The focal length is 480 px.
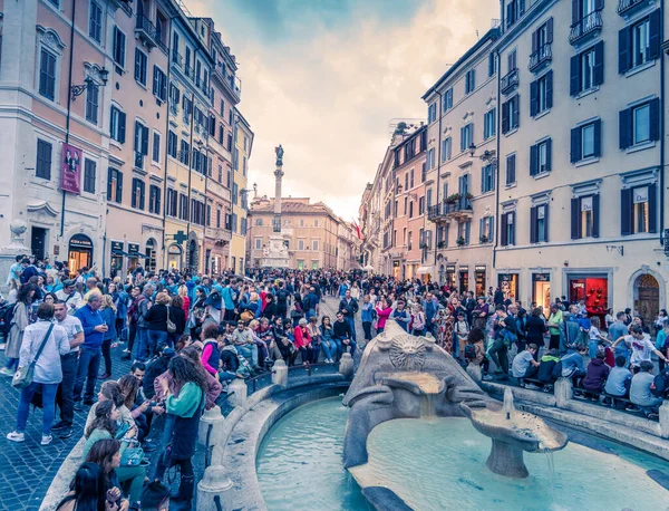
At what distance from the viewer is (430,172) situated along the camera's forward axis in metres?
38.1

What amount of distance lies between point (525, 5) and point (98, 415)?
2901 cm

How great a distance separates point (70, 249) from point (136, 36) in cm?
1284

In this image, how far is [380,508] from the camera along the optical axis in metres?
5.39

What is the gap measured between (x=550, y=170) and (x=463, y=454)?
773 inches

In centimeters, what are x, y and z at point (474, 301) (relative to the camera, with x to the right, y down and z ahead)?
(520, 172, 1777)

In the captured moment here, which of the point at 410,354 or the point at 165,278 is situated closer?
the point at 410,354

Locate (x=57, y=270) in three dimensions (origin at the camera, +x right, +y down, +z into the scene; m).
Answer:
(-9.07, 0.49, 15.66)

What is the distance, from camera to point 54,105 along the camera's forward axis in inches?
747

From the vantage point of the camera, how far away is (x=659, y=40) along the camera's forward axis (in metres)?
17.8

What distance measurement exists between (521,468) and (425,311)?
926cm

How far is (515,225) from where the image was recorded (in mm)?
26250

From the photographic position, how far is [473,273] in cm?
3034

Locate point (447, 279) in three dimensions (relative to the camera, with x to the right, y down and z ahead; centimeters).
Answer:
(804, 170, 3397)

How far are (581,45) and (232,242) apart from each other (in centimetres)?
3205

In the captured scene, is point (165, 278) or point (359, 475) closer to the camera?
point (359, 475)

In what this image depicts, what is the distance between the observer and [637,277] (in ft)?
60.6

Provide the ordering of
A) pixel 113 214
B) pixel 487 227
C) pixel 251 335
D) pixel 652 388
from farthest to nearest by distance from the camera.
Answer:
pixel 487 227
pixel 113 214
pixel 251 335
pixel 652 388

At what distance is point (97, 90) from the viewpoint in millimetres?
22234

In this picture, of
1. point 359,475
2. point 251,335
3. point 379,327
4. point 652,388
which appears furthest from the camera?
point 379,327

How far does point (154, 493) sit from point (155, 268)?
86.3 ft

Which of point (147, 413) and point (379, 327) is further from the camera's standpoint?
point (379, 327)

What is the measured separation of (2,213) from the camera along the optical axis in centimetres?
1670
